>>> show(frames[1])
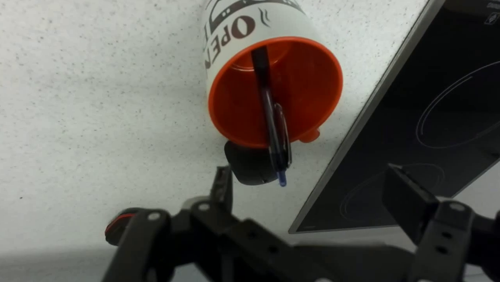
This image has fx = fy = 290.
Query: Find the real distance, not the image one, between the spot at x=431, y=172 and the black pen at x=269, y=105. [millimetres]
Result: approx. 385 millimeters
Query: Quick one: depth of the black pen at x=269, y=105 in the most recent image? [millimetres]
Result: approx. 194 millimeters
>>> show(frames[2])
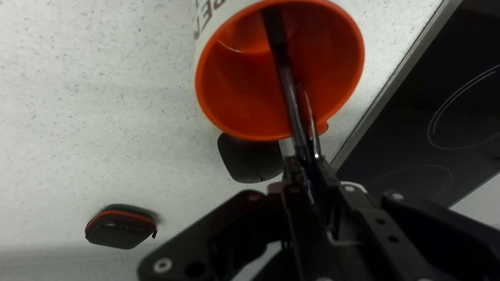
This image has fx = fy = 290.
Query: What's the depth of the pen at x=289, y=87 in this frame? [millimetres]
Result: approx. 158 millimeters
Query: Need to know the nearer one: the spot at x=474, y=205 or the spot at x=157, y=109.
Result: the spot at x=157, y=109
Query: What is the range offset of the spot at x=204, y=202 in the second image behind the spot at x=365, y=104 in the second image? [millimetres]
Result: approx. 97 millimeters
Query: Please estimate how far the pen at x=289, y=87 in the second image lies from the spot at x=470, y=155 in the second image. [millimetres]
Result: approx. 372 millimeters
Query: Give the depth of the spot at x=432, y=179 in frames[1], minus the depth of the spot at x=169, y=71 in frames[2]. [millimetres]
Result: 239 millimeters
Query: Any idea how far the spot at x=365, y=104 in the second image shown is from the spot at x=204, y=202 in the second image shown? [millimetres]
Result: approx. 240 millimeters
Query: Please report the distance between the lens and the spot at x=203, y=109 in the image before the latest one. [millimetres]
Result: approx. 293 millimeters
